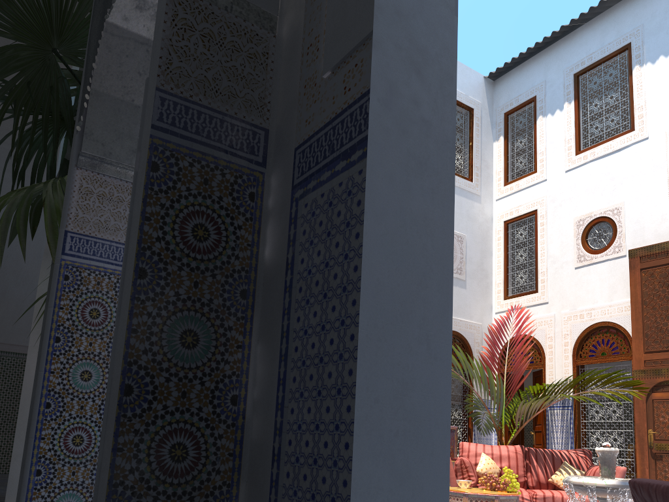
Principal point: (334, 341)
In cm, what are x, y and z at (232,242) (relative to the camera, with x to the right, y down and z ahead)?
(-22, -22, 125)

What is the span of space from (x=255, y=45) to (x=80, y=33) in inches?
89.5

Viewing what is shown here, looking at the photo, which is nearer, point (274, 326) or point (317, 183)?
point (317, 183)

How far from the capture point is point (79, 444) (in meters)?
2.02

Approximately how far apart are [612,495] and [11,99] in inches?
141

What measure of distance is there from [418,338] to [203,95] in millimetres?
862

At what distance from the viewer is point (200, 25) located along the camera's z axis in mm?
1272

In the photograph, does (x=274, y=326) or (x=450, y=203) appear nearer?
(x=450, y=203)

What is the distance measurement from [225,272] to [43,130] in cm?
257

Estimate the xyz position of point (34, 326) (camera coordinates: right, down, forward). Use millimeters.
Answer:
(-2007, -100, 3833)

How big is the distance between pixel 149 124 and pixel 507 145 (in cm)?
668

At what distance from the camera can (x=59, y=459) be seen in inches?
77.9

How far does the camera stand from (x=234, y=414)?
121cm

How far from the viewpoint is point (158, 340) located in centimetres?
114

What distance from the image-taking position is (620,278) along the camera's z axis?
5.50 meters

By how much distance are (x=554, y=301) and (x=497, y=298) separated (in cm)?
79

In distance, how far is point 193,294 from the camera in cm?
119

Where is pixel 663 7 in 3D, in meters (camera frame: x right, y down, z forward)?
(3.18, -3.23, 5.53)

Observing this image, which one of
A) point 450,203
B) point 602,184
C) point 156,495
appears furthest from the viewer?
point 602,184

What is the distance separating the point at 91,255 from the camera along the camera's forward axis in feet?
6.96

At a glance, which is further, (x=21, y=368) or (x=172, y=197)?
(x=21, y=368)

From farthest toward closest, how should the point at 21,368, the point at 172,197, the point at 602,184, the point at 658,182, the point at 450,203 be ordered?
the point at 21,368
the point at 602,184
the point at 658,182
the point at 172,197
the point at 450,203

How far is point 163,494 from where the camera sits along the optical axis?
1105mm
